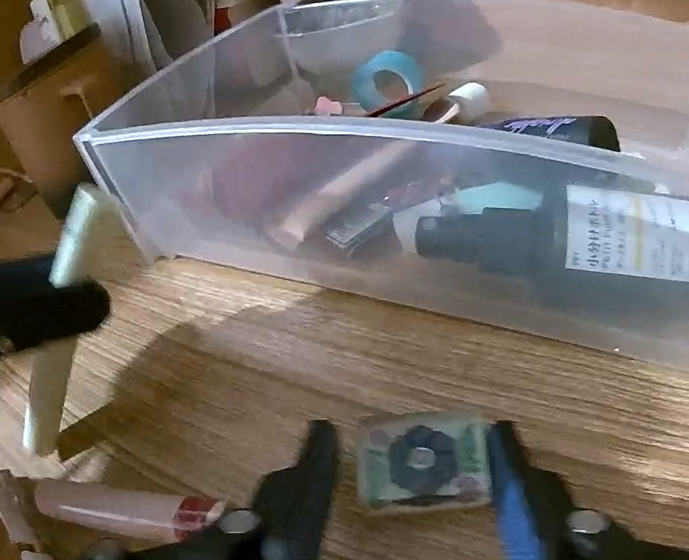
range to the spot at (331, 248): 15.9 cm
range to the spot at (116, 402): 16.8 cm
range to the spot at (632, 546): 5.7 cm
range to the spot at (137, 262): 23.1 cm
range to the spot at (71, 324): 13.1 cm
